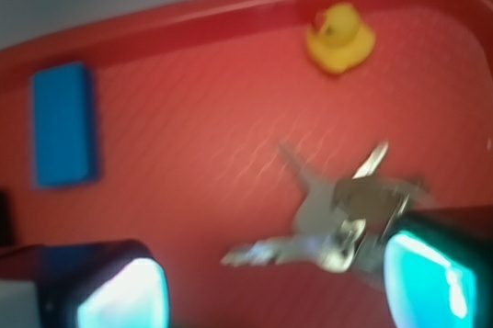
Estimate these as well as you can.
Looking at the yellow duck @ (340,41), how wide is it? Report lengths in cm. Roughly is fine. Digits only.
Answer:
3
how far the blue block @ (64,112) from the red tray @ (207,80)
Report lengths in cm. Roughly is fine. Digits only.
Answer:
7
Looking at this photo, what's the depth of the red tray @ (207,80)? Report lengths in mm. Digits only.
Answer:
160
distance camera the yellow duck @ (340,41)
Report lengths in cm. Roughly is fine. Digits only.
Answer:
15
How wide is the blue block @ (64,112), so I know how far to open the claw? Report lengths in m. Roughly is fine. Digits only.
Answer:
0.03
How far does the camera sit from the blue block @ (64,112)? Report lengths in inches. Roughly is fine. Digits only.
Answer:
6
